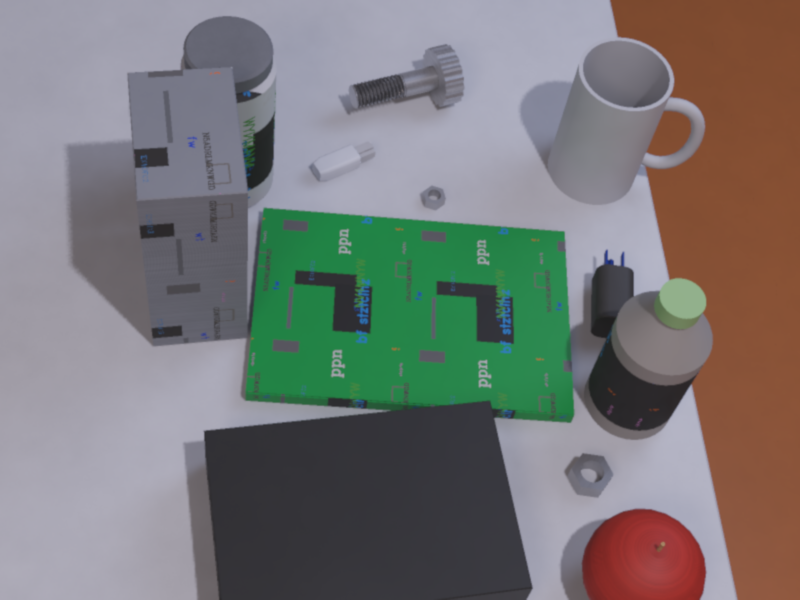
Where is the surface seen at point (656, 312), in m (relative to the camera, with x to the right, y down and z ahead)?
(0.164, 0.008, 0.829)

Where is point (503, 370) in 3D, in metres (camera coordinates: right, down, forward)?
(0.074, 0.050, 0.928)

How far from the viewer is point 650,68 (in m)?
0.978

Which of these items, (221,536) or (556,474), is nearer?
(221,536)

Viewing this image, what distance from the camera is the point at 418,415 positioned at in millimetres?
858

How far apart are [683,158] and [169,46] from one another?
426 mm

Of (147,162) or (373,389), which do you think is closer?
(147,162)

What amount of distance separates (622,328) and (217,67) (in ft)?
1.050

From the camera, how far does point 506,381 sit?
92.3 centimetres

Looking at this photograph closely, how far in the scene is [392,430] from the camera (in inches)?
33.48

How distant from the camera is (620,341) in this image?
0.850m

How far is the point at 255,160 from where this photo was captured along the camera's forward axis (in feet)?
3.096

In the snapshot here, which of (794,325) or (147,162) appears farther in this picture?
(794,325)

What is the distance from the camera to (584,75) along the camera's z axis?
0.987 m

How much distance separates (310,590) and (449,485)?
11.3cm

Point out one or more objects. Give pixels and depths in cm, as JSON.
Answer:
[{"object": "mug", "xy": [612, 133], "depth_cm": 95.5}, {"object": "bolt", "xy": [417, 81], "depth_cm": 103.7}]

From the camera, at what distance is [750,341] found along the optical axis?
186.1 cm

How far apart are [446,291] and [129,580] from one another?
306 millimetres
